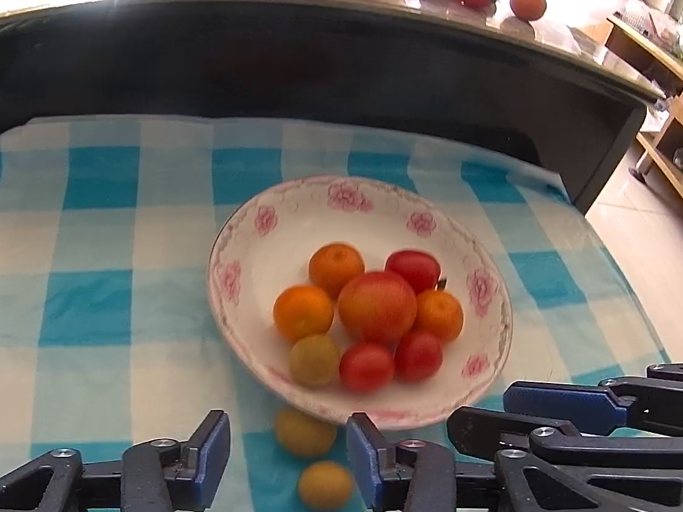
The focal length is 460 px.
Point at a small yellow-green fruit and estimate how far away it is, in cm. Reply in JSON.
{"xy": [314, 360], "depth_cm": 22.9}
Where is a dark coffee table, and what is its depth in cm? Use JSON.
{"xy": [292, 54], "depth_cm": 29.1}
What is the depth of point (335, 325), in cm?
26.5
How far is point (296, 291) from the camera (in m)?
0.24
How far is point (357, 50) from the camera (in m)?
0.29
